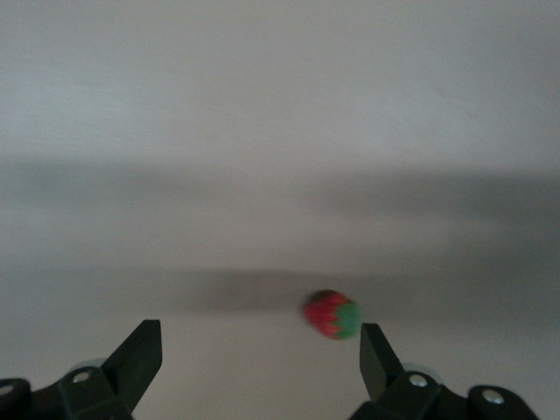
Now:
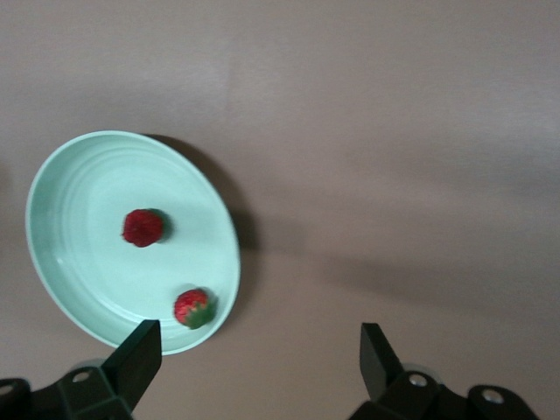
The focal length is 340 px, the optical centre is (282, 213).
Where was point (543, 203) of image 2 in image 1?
[70, 29]
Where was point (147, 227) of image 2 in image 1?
out of view
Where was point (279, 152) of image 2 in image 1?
out of view
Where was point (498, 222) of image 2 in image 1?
[33, 60]
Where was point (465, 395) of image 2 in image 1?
on the gripper
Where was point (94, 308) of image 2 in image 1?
out of view
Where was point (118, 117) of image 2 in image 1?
out of view
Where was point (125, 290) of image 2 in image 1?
out of view
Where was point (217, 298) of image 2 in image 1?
out of view
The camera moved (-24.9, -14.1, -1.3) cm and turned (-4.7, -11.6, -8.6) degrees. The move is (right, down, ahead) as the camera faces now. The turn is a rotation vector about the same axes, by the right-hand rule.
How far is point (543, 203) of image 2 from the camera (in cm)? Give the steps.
Same point in image 1: (70, 29)
Lens distortion: small
Corrected for the turn = (70, 29) rotated by (4.7, 11.6, 8.6) degrees = (177, -14)
Shift in x = 177 - 543 = -366 px
Pixels from centre = 177 - 282 = -105 px
Depth = (focal length × move right - pixels from centre × move ahead) / shift = (340 × (-24.9) - (-105) × (-1.3)) / (-366) = (-8466 - 136.5) / (-366) = -8602.5 / (-366) = 23.5 cm
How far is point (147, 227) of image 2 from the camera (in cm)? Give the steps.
Same point in image 1: out of view, so can't triangulate
Depth ≈ 27.5 cm
